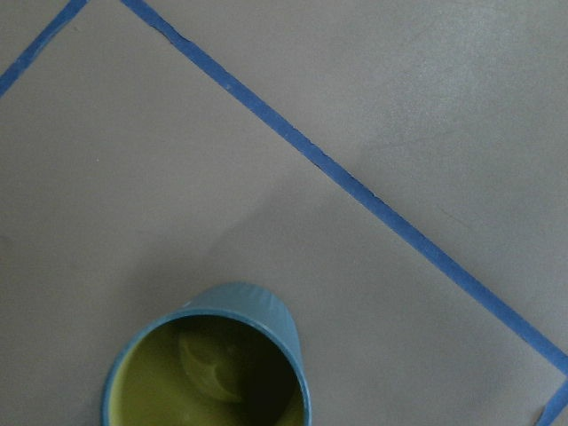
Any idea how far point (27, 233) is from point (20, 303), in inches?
1.7 inches.
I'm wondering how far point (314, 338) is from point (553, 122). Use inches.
8.1 inches.
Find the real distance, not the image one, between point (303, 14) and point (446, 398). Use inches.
10.3 inches.
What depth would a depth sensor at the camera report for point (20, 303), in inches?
10.3 inches.
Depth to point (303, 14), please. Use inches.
10.5 inches.
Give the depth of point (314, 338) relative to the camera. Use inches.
10.2 inches.
